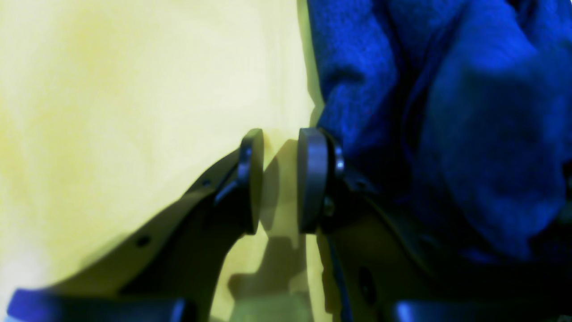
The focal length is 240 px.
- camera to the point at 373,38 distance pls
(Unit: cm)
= 11.3
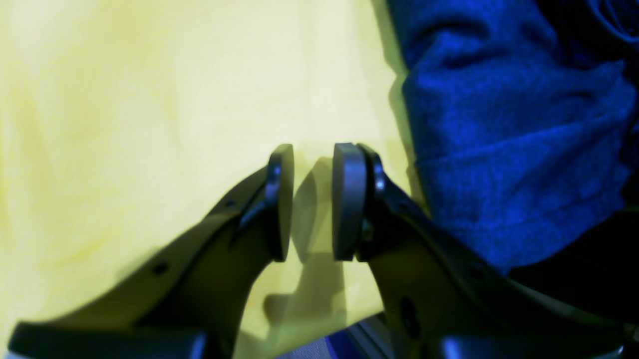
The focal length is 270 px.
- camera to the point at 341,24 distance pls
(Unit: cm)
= 12.9
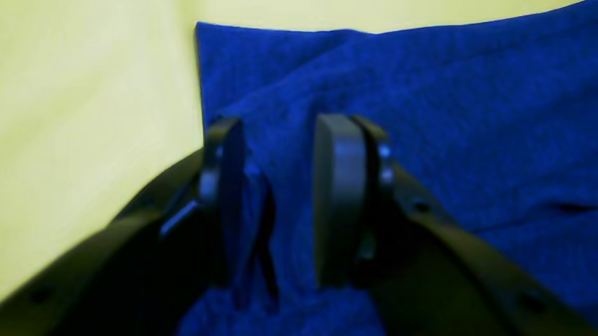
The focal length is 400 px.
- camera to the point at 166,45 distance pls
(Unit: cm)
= 18.8
